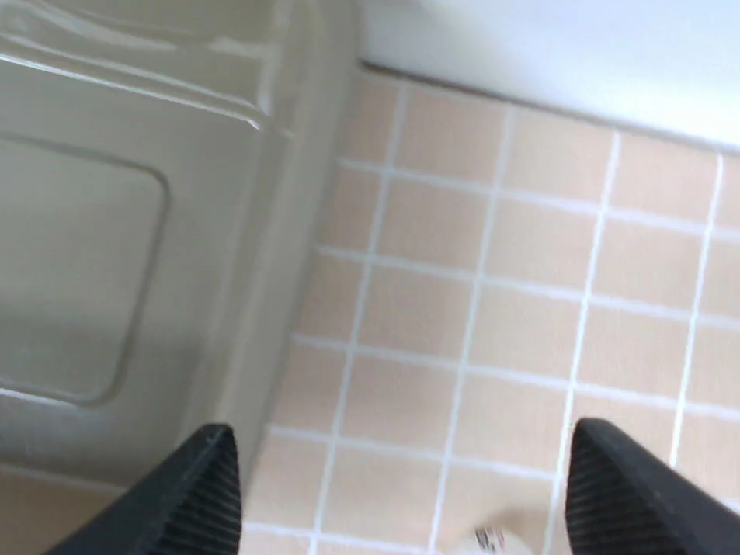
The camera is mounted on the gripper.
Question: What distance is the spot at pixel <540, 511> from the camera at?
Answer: 291 mm

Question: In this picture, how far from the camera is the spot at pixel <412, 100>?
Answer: 303 mm

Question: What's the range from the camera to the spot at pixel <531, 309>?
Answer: 298 mm

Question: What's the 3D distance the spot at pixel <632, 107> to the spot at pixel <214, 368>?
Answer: 210 mm

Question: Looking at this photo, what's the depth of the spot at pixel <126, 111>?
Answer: 292 mm

